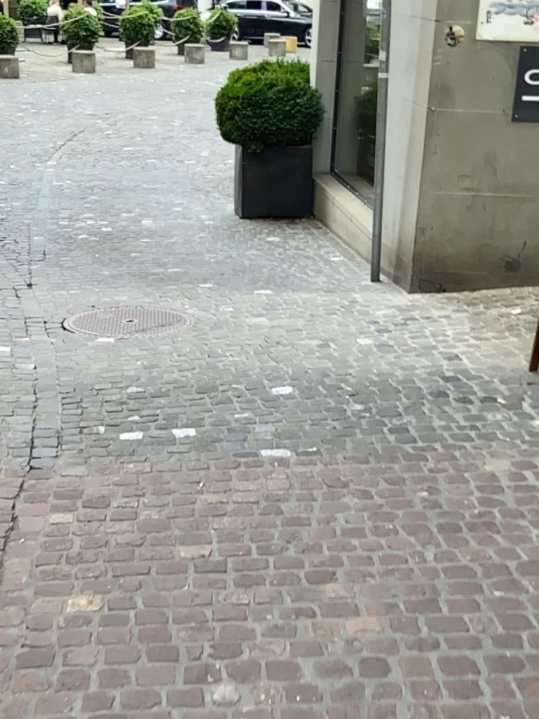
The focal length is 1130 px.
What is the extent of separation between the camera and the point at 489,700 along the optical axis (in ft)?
8.51

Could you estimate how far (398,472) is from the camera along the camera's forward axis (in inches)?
159

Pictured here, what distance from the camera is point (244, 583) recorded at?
3.21 m

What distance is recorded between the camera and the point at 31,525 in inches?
142

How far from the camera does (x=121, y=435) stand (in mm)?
4451

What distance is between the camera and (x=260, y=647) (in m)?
2.85
